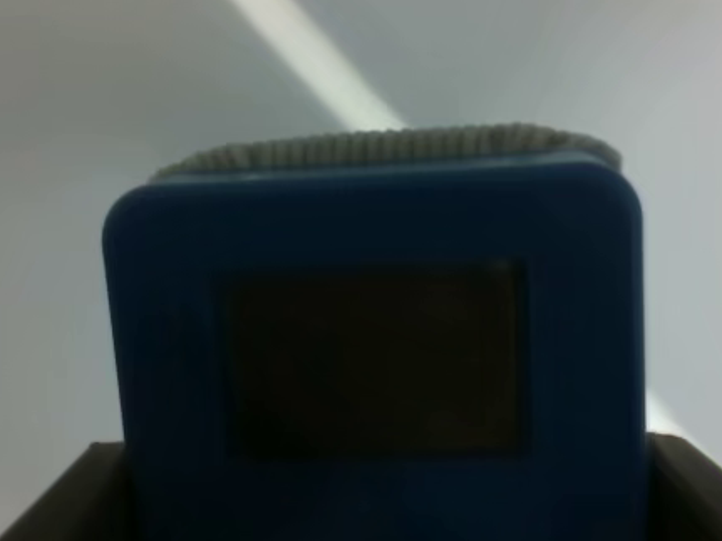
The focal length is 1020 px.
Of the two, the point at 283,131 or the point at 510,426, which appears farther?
the point at 283,131

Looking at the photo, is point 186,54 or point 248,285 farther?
point 186,54

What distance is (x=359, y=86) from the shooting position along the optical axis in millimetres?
199

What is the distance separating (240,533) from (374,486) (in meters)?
0.015

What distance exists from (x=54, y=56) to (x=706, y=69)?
126mm

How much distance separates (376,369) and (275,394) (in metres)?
0.010

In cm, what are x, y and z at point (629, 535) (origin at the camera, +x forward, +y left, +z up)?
(10.2, -2.7, -2.6)

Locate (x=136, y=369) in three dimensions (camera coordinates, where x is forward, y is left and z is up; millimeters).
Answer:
(102, 22, -10)

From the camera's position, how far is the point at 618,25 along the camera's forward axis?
0.662 feet

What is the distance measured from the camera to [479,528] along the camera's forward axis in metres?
0.103

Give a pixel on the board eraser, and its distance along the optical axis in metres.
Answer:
(377, 379), 0.101 metres

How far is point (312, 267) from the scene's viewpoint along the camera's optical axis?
9.9 centimetres

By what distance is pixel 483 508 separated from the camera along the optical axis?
0.102 m

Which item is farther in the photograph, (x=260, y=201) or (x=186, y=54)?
(x=186, y=54)

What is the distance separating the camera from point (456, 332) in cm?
9.9

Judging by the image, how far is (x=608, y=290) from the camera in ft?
0.321

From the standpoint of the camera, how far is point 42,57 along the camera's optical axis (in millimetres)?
196

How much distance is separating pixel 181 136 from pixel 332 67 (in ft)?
0.105
